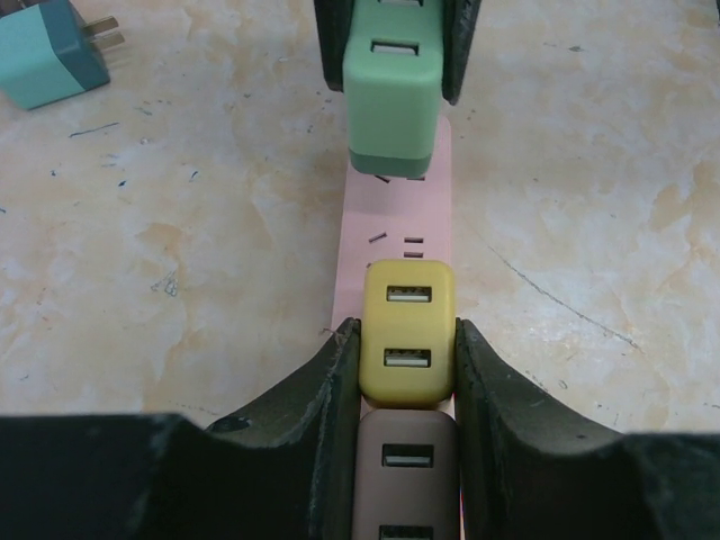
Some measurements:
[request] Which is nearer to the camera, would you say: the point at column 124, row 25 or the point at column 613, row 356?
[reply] The point at column 613, row 356.
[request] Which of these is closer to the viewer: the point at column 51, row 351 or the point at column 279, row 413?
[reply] The point at column 279, row 413.
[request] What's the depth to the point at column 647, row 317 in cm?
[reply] Approx. 19.8 cm.
